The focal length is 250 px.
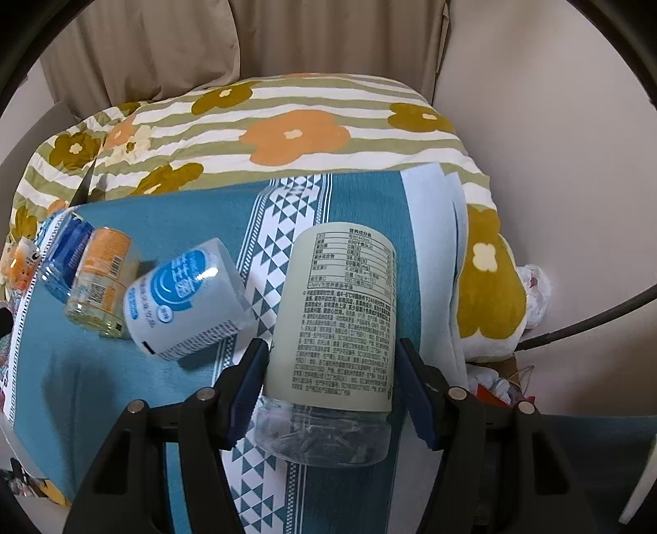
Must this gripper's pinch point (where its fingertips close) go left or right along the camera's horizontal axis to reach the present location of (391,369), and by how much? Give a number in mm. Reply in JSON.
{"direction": "right", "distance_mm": 26}

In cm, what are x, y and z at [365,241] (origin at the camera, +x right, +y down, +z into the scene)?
(1.7, -1.8, 11.5)

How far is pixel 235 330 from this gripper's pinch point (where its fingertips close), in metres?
0.059

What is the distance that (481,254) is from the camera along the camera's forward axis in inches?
12.34

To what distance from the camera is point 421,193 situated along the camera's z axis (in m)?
0.217

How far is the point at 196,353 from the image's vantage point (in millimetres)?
160

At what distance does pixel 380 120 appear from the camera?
1.999ft

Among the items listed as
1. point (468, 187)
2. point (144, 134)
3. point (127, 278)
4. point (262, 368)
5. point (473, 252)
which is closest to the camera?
point (262, 368)

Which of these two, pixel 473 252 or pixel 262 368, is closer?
pixel 262 368

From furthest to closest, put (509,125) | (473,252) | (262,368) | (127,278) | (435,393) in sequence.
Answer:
(509,125) > (473,252) > (127,278) > (262,368) > (435,393)

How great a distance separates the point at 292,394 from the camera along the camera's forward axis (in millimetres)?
86

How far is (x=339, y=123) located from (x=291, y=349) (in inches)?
26.76

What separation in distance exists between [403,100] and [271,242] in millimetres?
841

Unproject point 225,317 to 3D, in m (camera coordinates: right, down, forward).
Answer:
(-0.057, 0.020, 0.129)

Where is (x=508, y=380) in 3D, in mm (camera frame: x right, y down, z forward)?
(469, 262, 496)

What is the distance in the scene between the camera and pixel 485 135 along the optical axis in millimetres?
615

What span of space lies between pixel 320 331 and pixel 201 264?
7.7 cm

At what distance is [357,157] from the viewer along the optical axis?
51.8 cm

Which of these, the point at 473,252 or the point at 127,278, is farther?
the point at 473,252

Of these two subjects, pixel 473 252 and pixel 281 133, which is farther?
pixel 281 133

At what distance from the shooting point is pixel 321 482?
12.2 centimetres

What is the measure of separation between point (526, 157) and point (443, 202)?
56.8 cm

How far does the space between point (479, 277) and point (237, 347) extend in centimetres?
30.8

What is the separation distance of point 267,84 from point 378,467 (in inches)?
41.57

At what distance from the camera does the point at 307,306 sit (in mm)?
101

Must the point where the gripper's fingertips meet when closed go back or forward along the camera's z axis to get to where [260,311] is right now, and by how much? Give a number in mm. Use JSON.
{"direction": "forward", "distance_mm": 47}

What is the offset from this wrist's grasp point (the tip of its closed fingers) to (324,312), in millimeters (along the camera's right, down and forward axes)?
(-3, -24, -31)
